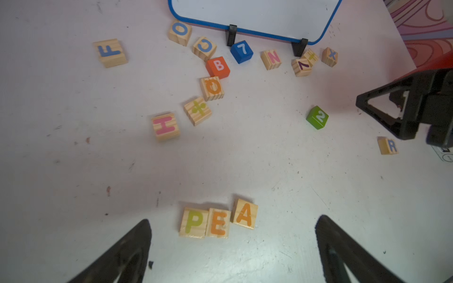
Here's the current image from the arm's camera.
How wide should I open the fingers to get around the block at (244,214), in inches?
1.3
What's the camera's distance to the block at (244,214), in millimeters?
207
